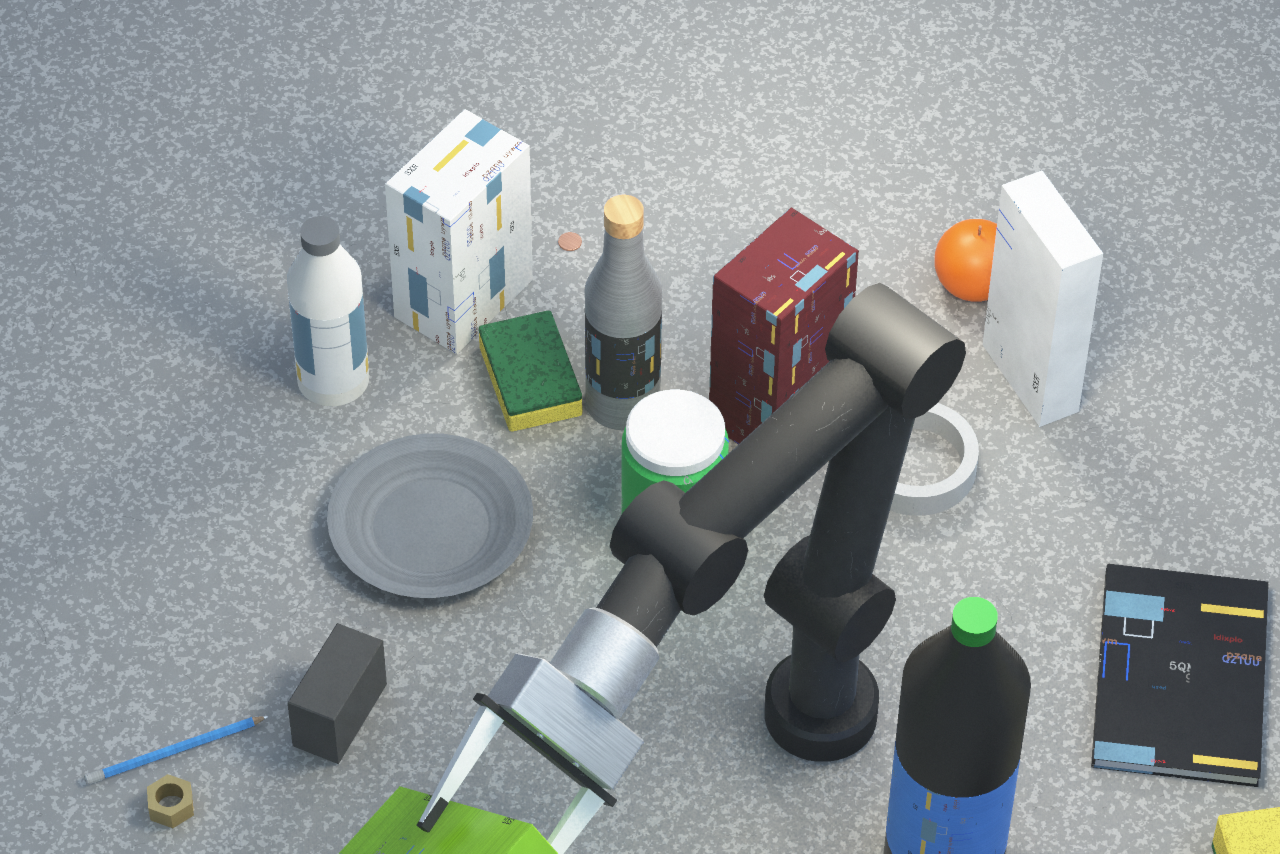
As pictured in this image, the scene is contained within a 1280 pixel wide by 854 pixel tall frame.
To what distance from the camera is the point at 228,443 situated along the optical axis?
118.09 inches

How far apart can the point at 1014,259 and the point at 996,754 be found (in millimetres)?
508

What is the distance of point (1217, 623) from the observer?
9.452 ft

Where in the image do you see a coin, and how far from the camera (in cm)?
(570, 241), 313.1 cm

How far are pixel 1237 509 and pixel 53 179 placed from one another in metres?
1.021

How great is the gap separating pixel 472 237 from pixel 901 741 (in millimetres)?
603

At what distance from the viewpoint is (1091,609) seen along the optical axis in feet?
9.527

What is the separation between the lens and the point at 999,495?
2972 mm

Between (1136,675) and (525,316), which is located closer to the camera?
(1136,675)

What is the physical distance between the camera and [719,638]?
288.5 cm

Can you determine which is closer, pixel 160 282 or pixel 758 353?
pixel 758 353

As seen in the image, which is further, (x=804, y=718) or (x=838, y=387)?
(x=804, y=718)

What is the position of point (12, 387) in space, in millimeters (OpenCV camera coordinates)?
(-504, -32, 3033)

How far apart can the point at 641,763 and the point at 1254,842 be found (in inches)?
17.87

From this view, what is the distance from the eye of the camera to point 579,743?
2540 mm

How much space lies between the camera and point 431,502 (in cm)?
295.9

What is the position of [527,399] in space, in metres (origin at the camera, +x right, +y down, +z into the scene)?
(-0.089, -0.022, 2.994)

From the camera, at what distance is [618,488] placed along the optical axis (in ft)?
9.756

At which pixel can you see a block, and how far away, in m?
[337, 693], 2.780 m
